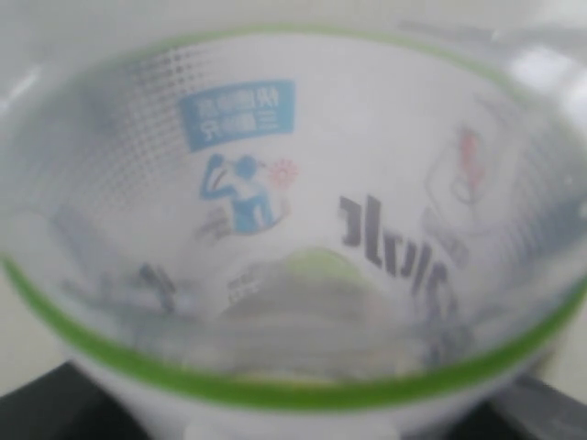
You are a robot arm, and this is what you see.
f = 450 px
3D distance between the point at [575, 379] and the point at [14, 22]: 452mm.
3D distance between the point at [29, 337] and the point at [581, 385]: 246mm.
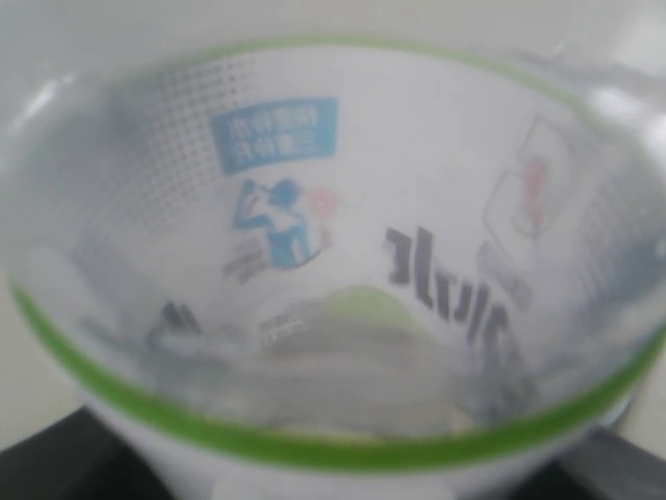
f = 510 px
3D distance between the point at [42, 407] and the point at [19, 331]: 53mm.
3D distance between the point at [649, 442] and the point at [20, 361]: 253mm.
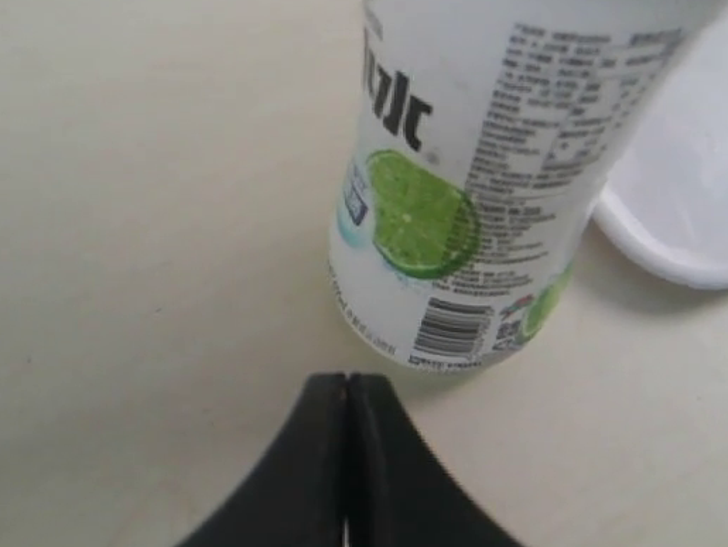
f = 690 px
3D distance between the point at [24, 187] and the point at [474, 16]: 185mm.
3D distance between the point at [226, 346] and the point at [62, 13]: 167mm.
